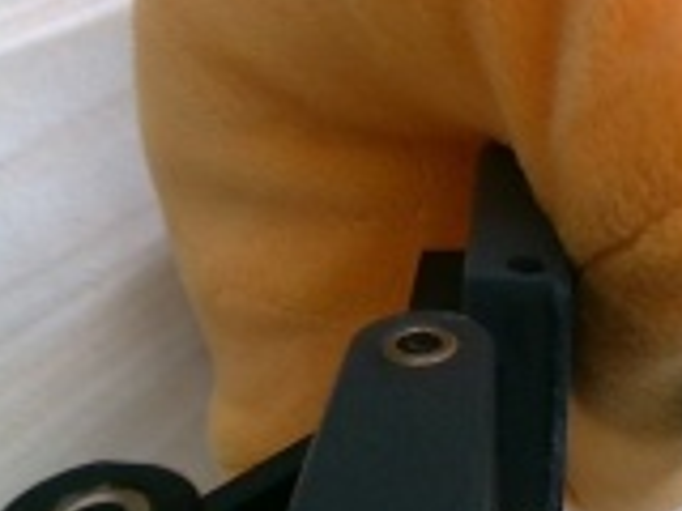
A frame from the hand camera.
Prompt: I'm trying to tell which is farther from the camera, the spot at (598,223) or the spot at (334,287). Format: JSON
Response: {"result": "spot at (334,287)"}

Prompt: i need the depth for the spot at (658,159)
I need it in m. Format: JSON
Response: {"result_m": 0.069}

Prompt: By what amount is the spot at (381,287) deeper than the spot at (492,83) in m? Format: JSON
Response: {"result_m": 0.028}

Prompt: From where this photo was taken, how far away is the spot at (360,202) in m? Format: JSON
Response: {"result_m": 0.104}

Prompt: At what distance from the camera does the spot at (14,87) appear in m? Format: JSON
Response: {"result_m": 0.183}

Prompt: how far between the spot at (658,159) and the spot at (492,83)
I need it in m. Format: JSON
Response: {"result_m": 0.019}

